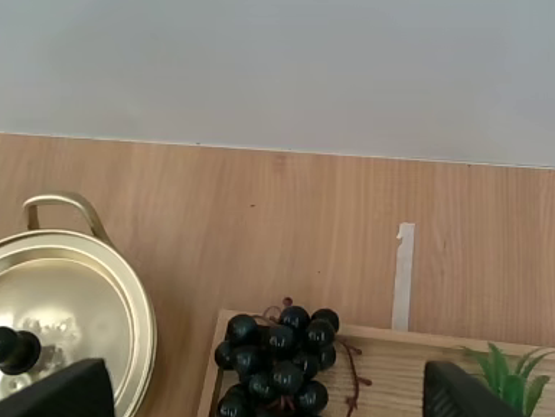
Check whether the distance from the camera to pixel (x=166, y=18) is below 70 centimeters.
Yes.

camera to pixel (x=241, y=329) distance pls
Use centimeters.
About 37.8 centimeters from the camera.

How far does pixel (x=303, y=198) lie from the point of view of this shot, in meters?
About 0.470 meters.

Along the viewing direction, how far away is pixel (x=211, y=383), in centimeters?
Maybe 39.3 centimeters.

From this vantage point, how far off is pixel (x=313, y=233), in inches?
Somewhere near 17.9 inches.

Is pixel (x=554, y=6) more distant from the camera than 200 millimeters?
Yes.

